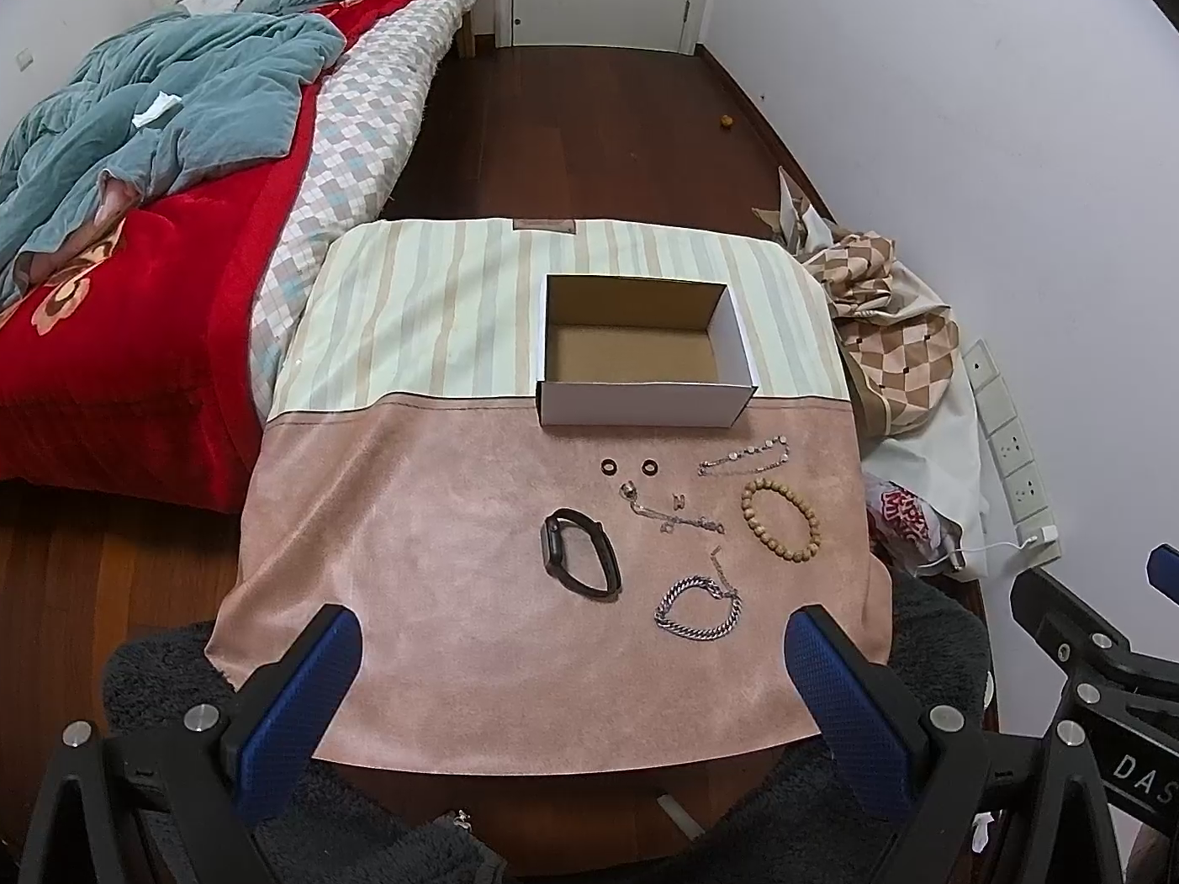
The real-world width of the black watch is close to 5.5 centimetres.
For the striped cream cloth versus the black watch, closer to the camera is the black watch.
